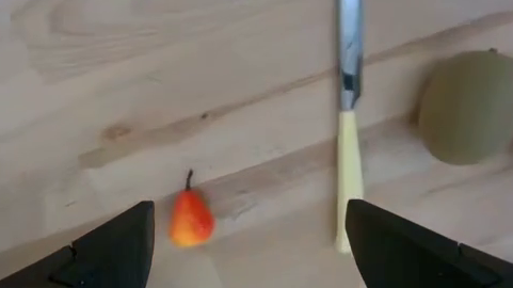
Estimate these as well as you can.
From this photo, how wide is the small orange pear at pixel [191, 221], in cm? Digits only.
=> 2.5
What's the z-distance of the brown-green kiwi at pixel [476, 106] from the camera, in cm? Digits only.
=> 20.0
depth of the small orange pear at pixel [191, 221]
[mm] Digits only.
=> 227
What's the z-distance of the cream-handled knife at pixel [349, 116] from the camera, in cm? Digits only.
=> 22.9
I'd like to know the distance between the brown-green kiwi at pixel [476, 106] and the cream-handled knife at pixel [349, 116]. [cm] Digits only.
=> 7.0
